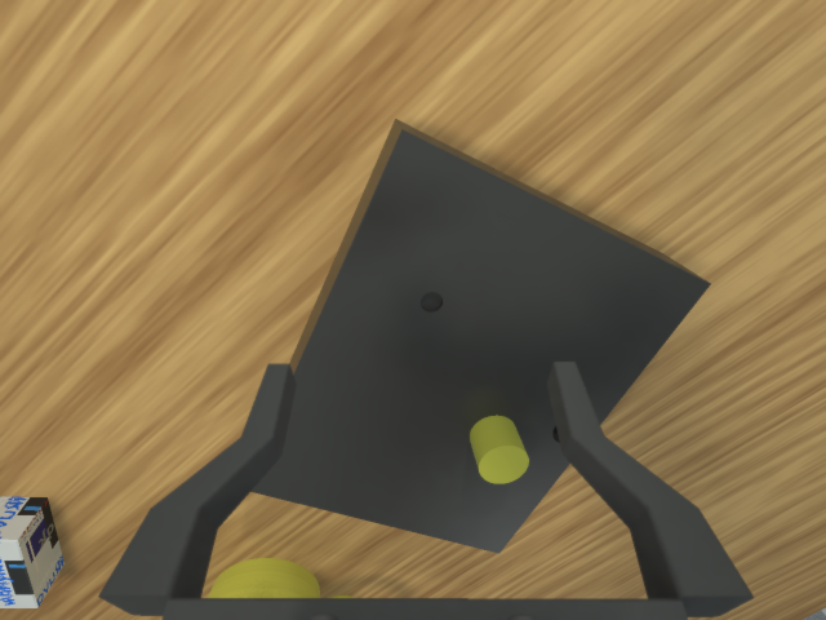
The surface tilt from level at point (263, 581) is 83 deg.
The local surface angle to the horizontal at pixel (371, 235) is 0 deg.
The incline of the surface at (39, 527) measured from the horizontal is 90 deg.
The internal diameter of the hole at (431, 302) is 1.1 centimetres.
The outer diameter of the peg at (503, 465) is 2.7 centimetres.
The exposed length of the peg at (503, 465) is 2.4 centimetres.
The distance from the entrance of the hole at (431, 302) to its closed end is 0.3 centimetres.
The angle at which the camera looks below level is 62 deg.
